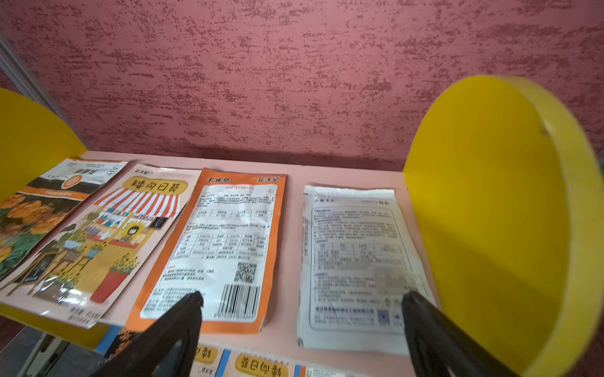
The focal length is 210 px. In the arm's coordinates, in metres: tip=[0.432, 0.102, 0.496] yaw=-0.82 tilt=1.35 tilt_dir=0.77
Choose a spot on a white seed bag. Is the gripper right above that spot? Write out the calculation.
White seed bag: at (356, 260)
Spot straight below the gripper: (305, 357)
Offset right in the picture ≈ 0.047 m
Offset up in the picture ≈ 0.065 m
Picture right, in the arm's axes = (cos(yaw), sin(yaw)) = (cos(-0.82), sin(-0.82)) = (0.682, -0.731)
Picture up, in the arm's axes = (-sin(yaw), cos(yaw)) = (0.731, 0.682)
Move = offset right × picture right + offset up × picture up = 0.047 × (0.682, -0.731) + 0.065 × (0.731, 0.682) = (0.080, 0.010) m
Target = tip + move = (0.432, 0.102) + (0.080, 0.010) = (0.512, 0.112) m
Distance to move = √(0.080² + 0.010²) = 0.081 m
Lined up (within 0.02 m)? 0.081 ≥ 0.02, so no
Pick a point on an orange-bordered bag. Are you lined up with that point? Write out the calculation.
Orange-bordered bag: at (225, 248)
Spot straight below the gripper: (305, 357)
Offset right in the picture ≈ -0.074 m
Offset up in the picture ≈ 0.076 m
Picture right, in the arm's axes = (cos(yaw), sin(yaw)) = (cos(-0.82), sin(-0.82)) = (0.682, -0.731)
Picture up, in the arm's axes = (-sin(yaw), cos(yaw)) = (0.731, 0.682)
Move = offset right × picture right + offset up × picture up = -0.074 × (0.682, -0.731) + 0.076 × (0.731, 0.682) = (0.005, 0.106) m
Target = tip + move = (0.432, 0.102) + (0.005, 0.106) = (0.437, 0.208) m
Distance to move = √(0.005² + 0.106²) = 0.106 m
Lined up (within 0.02 m)? 0.106 ≥ 0.02, so no
